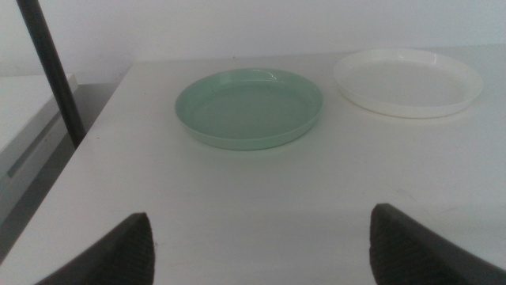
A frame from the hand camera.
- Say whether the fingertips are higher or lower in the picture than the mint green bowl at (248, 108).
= lower
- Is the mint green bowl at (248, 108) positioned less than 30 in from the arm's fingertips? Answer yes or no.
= yes
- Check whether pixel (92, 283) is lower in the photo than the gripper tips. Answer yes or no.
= yes
